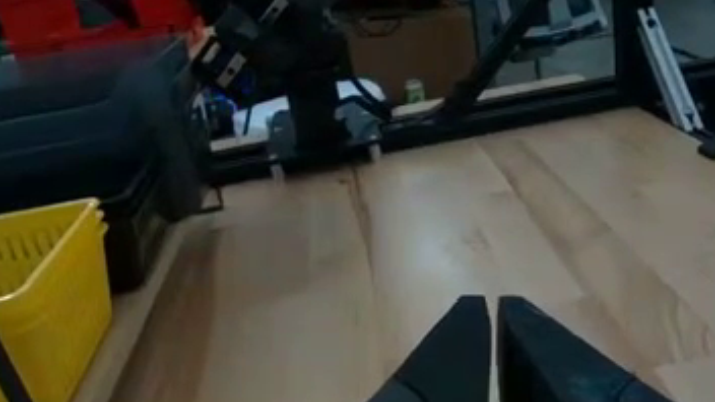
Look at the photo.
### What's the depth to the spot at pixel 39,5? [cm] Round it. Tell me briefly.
Close to 232 centimetres.

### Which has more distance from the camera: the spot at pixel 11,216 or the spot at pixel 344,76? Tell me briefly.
The more distant is the spot at pixel 344,76.

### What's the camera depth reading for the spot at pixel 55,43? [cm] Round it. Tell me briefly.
Depth: 237 centimetres.

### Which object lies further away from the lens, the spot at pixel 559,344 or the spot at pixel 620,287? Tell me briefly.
The spot at pixel 620,287 is the farther one.

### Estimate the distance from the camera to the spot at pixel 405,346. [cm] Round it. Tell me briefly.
It's roughly 42 centimetres from the lens.

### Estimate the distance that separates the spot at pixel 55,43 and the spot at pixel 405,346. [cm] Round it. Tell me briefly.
Looks like 230 centimetres.

